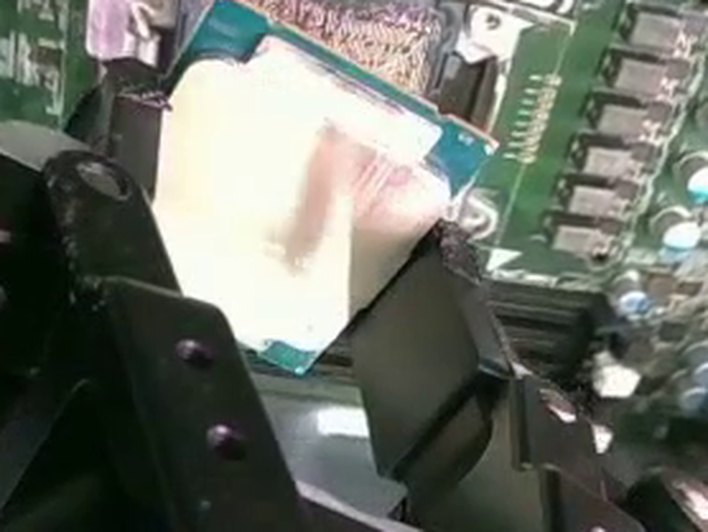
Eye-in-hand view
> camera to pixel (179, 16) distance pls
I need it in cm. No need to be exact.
21cm from the camera.
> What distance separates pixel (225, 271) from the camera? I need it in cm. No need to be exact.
It's 15cm away.
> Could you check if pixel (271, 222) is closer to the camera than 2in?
No
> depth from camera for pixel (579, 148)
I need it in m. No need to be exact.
Somewhere near 0.24m.
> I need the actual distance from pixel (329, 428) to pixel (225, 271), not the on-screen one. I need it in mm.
Estimated: 133mm.
